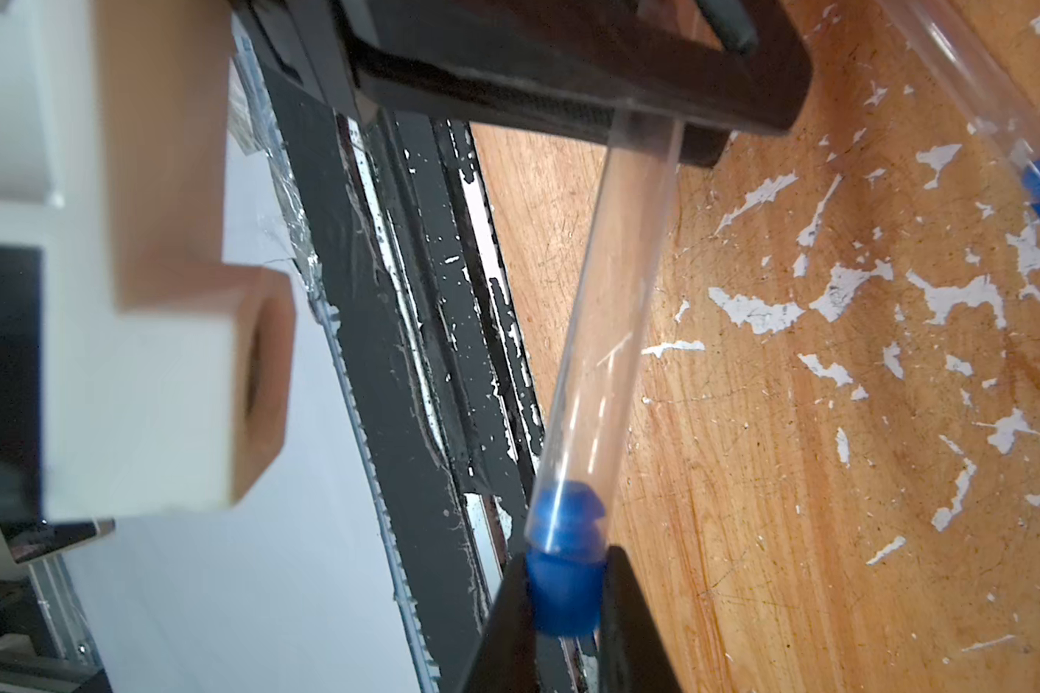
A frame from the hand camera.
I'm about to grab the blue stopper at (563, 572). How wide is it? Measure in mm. 14 mm
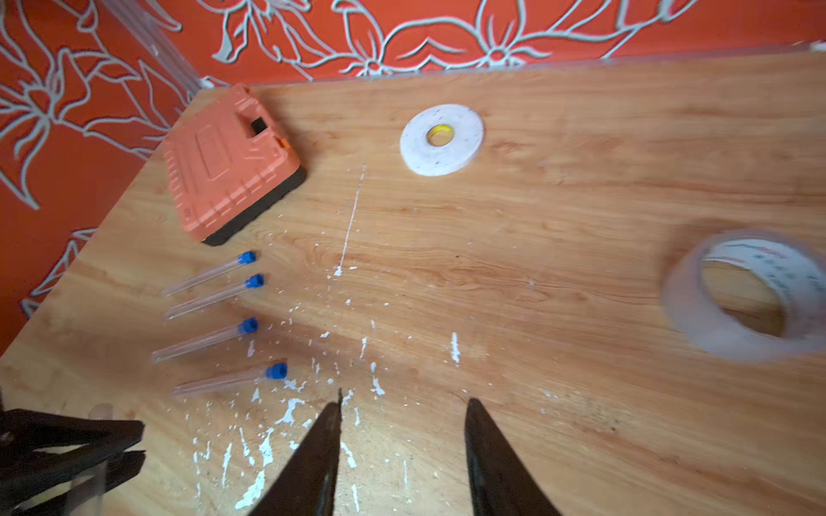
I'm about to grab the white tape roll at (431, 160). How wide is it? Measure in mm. 123 mm
